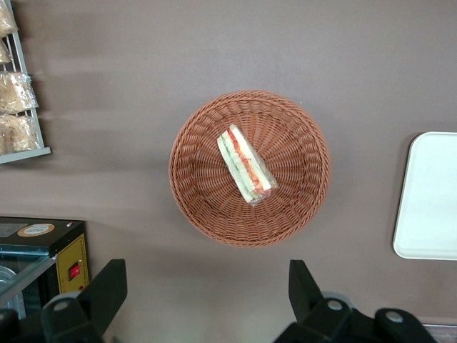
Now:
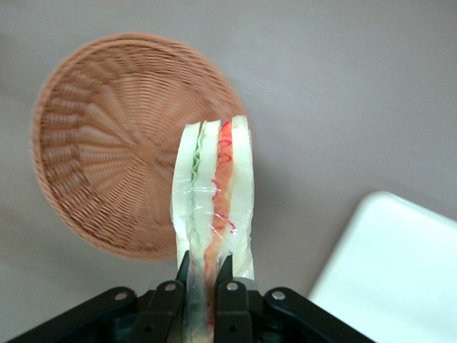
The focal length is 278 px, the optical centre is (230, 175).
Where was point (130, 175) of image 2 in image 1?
hidden
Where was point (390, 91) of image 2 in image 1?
[402, 62]
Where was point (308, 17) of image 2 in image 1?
[326, 35]
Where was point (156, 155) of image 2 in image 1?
hidden
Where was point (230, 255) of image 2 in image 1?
moved
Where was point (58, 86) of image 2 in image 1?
[180, 149]
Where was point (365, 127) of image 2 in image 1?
[392, 93]
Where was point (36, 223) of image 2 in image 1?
[182, 249]
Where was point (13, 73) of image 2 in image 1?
[135, 153]
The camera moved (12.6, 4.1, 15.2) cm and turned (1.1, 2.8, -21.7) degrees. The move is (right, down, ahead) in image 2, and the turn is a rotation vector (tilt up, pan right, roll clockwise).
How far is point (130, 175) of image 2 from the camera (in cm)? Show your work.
Match in image 1: hidden, so can't triangulate
Estimated depth ≈ 40.7 cm
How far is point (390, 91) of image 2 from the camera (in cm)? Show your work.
Match in image 1: (402, 62)
Lens distortion: small
Corrected for the turn = (402, 62) rotated by (-1.1, -2.8, 21.7) degrees = (410, 138)
Shift in y = 138 - 91 = 47 px
Pixels from centre = 138 - 175 = -37 px
Depth = (focal length × move down - pixels from centre × move ahead) / shift = (278 × 4.1 - (-37) × 15.2) / 47 = (1139.8 - (-562.4)) / 47 = 1702.2 / 47 = 36.2 cm
